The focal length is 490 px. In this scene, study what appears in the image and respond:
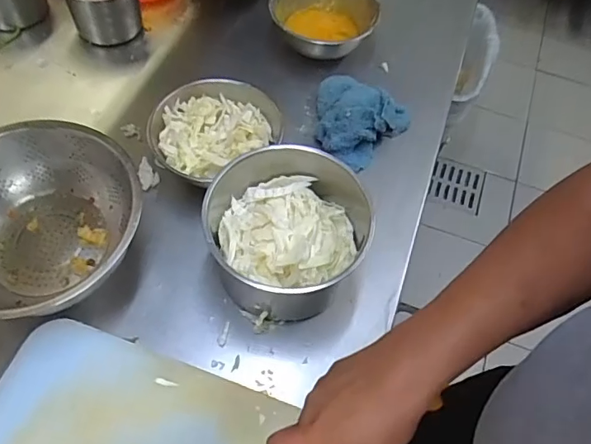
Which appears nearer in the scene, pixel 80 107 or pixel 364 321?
pixel 364 321

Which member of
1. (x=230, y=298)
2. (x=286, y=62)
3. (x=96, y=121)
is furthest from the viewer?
(x=286, y=62)

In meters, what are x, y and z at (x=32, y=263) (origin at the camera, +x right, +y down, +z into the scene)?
(-0.300, 0.048, 0.547)

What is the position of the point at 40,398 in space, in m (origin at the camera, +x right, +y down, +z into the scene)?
(-0.252, 0.175, 0.473)

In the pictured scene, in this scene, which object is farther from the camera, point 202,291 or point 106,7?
point 106,7

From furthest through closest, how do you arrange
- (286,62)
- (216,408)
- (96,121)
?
1. (286,62)
2. (96,121)
3. (216,408)

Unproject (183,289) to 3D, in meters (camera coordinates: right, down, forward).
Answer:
(-0.133, 0.081, 0.575)

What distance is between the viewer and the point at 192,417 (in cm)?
48.3

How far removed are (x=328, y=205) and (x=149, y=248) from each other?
0.229 m

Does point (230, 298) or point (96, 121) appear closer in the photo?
point (230, 298)

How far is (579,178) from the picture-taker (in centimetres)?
39.2

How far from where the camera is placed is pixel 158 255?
0.600m

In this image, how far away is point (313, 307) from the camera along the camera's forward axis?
0.565 metres

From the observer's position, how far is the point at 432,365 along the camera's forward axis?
0.351 meters

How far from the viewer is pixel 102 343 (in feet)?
1.653

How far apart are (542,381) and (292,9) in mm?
694

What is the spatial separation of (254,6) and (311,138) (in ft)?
0.981

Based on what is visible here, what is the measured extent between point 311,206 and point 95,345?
0.276 meters

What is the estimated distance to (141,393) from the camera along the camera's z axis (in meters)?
0.486

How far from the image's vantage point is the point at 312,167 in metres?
0.594

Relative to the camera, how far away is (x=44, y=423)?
46.2 centimetres

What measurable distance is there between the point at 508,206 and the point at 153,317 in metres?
1.487

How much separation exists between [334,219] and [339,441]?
0.265 metres
